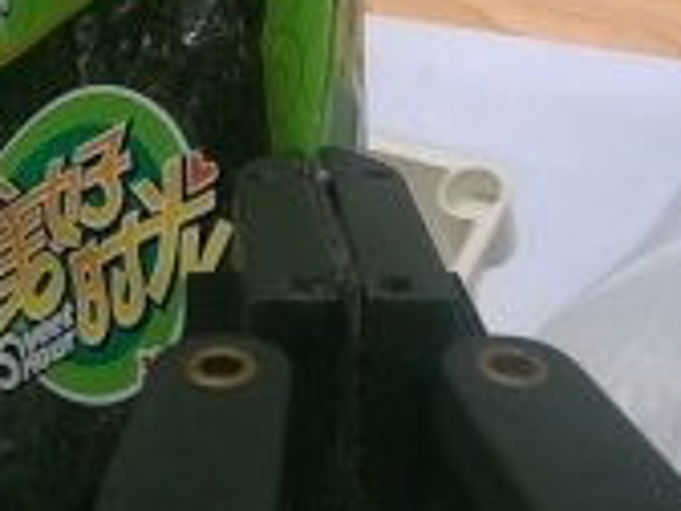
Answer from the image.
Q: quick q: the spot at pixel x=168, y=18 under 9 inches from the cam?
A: yes
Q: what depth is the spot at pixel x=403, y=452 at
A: 3.3 inches
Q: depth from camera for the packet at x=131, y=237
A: 5.5 inches
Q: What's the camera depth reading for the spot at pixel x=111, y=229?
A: 5.6 inches
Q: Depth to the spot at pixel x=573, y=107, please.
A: 13.8 inches
